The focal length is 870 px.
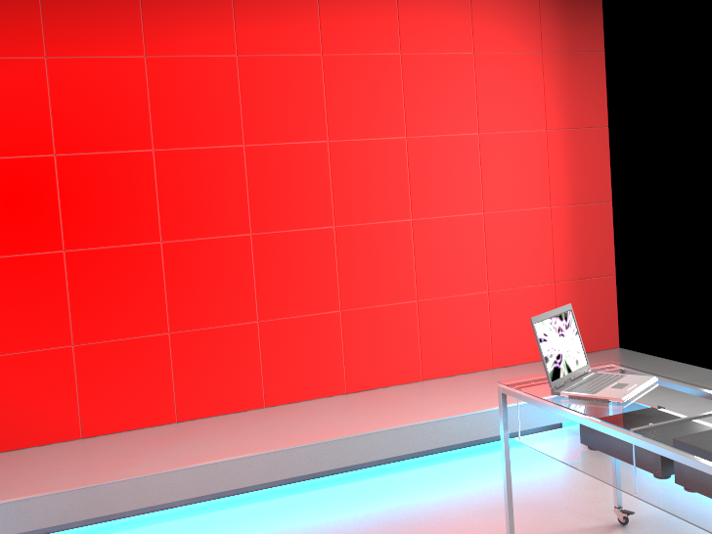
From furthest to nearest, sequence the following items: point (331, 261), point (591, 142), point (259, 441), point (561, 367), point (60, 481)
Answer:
point (591, 142)
point (331, 261)
point (259, 441)
point (60, 481)
point (561, 367)

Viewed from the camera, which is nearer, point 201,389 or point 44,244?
point 44,244

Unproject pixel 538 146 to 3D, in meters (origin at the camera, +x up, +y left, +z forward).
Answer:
(0.78, -1.18, 5.56)

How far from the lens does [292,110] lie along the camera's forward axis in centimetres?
495

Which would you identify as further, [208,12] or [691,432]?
[208,12]

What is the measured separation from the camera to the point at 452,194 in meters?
5.35

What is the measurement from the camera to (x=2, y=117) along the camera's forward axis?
173 inches

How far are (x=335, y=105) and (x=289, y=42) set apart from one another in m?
0.44

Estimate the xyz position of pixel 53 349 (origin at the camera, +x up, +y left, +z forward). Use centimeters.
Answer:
(-43, 157, 457)

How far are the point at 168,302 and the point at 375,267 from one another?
48.4 inches

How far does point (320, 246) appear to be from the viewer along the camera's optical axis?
506 cm

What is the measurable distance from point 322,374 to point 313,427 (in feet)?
2.05

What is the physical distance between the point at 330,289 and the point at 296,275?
0.22m

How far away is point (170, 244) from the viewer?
187 inches

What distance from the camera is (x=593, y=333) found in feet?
19.1

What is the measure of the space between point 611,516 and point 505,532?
48cm

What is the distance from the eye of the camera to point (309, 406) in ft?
16.3

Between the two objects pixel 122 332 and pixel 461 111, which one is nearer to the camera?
pixel 122 332

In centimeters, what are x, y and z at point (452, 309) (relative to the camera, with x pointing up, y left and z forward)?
(-26, -60, 541)

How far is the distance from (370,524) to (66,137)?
248cm

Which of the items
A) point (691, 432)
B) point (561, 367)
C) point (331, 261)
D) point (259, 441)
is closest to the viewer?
point (691, 432)

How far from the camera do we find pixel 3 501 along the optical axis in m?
3.78

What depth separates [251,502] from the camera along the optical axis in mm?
4244
